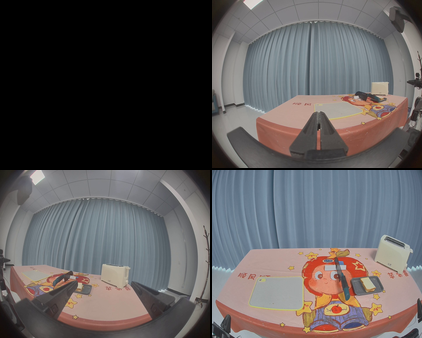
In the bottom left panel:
The real-world width of the toaster near (x=115, y=277) is close to sixteen centimetres.
Between the toaster near (x=115, y=277) and the bread near (x=80, y=286), the one that lies farther from the camera is the toaster.
